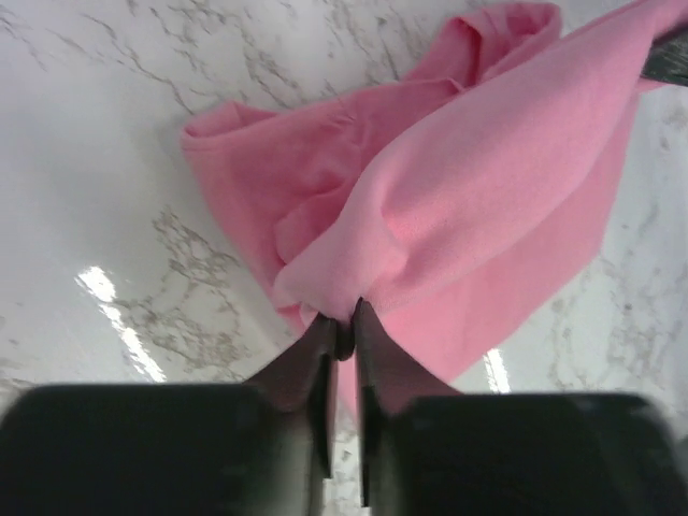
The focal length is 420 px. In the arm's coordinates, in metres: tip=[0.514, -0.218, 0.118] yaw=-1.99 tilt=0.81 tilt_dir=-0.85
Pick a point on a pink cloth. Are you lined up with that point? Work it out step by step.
Pink cloth: pixel (443, 194)
Spot straight below the gripper: (279, 269)
Gap right in the picture ~ 0.039 m
Gap up in the picture ~ 0.040 m
Picture right, in the arm's axes = (cos(yaw), sin(yaw)) = (cos(-1.99), sin(-1.99)) = (-0.407, -0.913)
Picture up, in the arm's axes = (-sin(yaw), cos(yaw)) = (0.913, -0.407)
Move = gap right * picture right + gap up * picture up = 0.039 * (-0.407, -0.913) + 0.040 * (0.913, -0.407) = (0.021, -0.052) m
Target = tip + move = (0.514, -0.218) + (0.021, -0.052) = (0.535, -0.270) m
Distance to move = sqrt(0.021**2 + (-0.052)**2) = 0.056 m
Lined up (within 0.02 m)? 0.056 >= 0.02, so no
